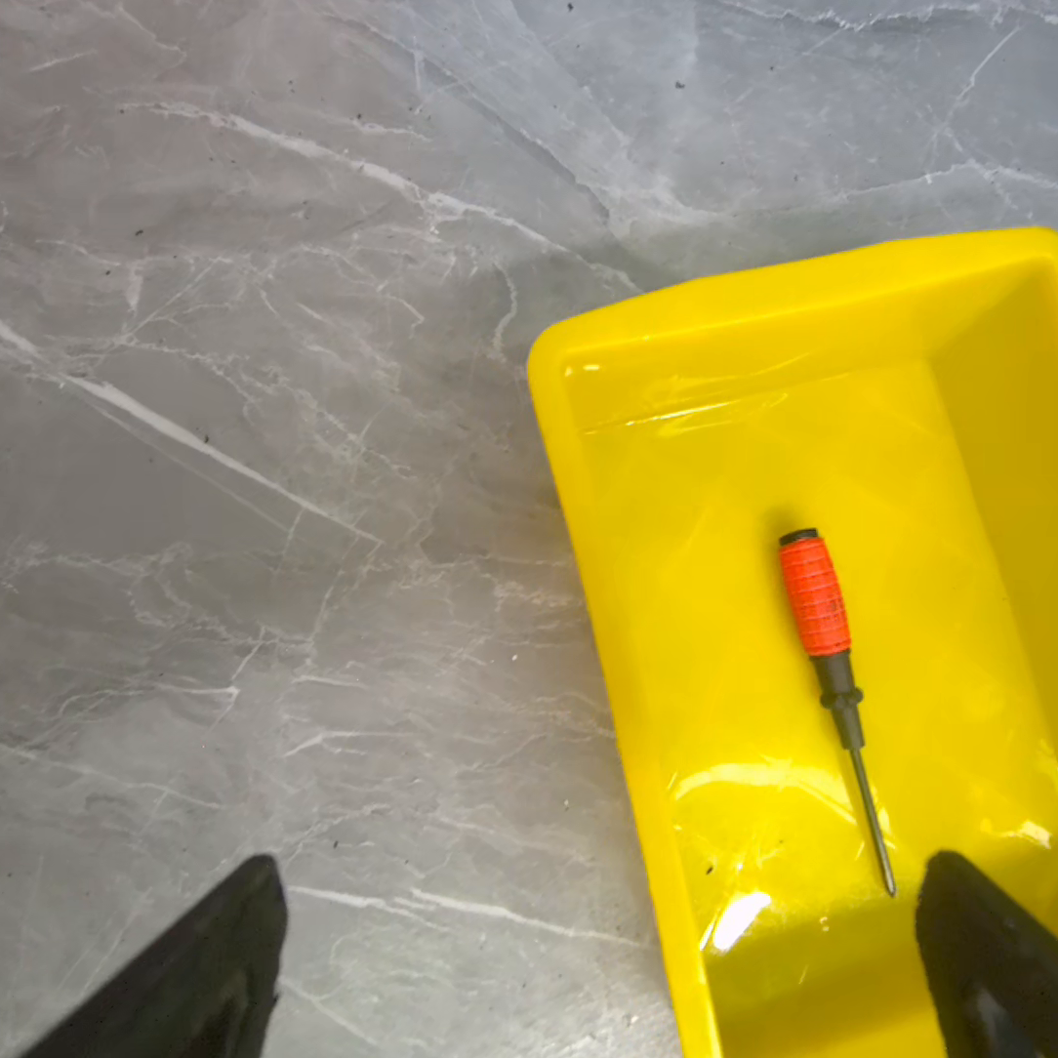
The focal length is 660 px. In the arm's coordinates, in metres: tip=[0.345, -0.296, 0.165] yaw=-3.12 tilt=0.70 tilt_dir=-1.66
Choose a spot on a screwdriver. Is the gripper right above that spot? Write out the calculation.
Screwdriver: at (815, 595)
Where the gripper would land: (569, 769)
Error right in the picture: about 0.088 m
Error up in the picture: about 0.057 m
Picture right, in the arm's axes = (cos(yaw), sin(yaw)) = (cos(-3.12), sin(-3.12)) = (-1.000, -0.022)
Picture up, in the arm's axes = (-sin(yaw), cos(yaw)) = (0.022, -1.000)
Move = error right * picture right + error up * picture up = 0.088 * (-1.000, -0.022) + 0.057 * (0.022, -1.000) = (-0.087, -0.059) m
Goal = tip + move = (0.345, -0.296) + (-0.087, -0.059) = (0.258, -0.355) m
Length of the move = sqrt((-0.087)^2 + (-0.059)^2) = 0.105 m
Lined up (within 0.02 m)? 0.105 >= 0.02, so no
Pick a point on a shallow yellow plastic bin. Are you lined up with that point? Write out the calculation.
Shallow yellow plastic bin: at (893, 396)
Where the gripper would land: (569, 769)
Error right in the picture: about 0.134 m
Error up in the picture: about 0.136 m
Picture right, in the arm's axes = (cos(yaw), sin(yaw)) = (cos(-3.12), sin(-3.12)) = (-1.000, -0.022)
Picture up, in the arm's axes = (-sin(yaw), cos(yaw)) = (0.022, -1.000)
Move = error right * picture right + error up * picture up = 0.134 * (-1.000, -0.022) + 0.136 * (0.022, -1.000) = (-0.131, -0.139) m
Goal = tip + move = (0.345, -0.296) + (-0.131, -0.139) = (0.214, -0.435) m
Length of the move = sqrt((-0.131)^2 + (-0.139)^2) = 0.191 m
Lined up (within 0.02 m)? 0.191 >= 0.02, so no
